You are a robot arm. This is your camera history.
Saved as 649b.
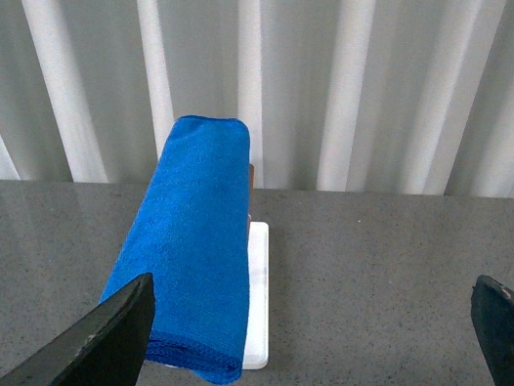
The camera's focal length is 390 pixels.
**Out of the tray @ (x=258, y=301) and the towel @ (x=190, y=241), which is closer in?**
towel

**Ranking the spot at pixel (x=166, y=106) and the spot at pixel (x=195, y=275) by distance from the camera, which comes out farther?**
spot at pixel (x=166, y=106)

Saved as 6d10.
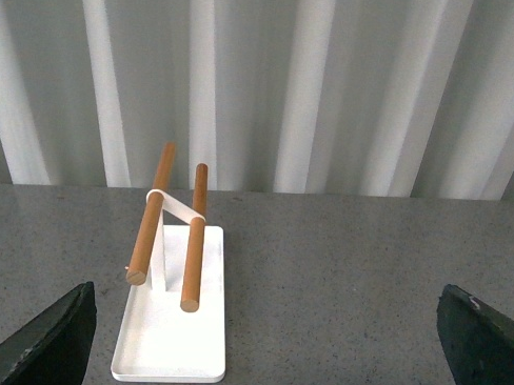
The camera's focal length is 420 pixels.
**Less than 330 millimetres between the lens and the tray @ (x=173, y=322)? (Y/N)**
N

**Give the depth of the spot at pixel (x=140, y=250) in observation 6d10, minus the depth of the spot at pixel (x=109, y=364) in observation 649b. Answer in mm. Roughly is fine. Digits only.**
251

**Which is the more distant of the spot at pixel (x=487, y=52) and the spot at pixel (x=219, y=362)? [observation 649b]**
spot at pixel (x=487, y=52)

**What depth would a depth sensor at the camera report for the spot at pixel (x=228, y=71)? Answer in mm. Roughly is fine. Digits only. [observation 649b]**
630

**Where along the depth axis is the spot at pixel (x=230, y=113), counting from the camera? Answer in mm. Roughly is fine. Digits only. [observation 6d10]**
642

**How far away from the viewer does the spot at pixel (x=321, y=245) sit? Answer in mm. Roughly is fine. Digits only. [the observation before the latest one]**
562

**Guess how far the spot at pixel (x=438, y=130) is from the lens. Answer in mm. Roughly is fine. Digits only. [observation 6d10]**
721

